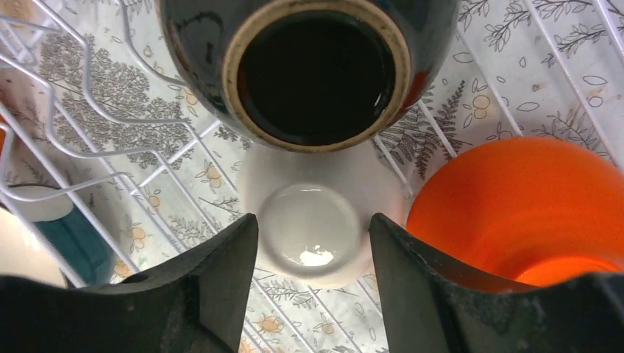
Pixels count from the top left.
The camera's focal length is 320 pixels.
What's the depth of the surface at [321, 309] in this frame?
around 247 millimeters

Nearer to camera: the surface at [608, 152], or the surface at [441, 27]?
the surface at [441, 27]

Which sits closer to the camera, the surface at [394, 315] or the surface at [225, 140], in this frame?
the surface at [394, 315]

Please tell me the depth of the surface at [353, 67] as seen from the camera.
around 86 millimeters

Need depth of the surface at [292, 103] from the camera.
around 95 millimeters

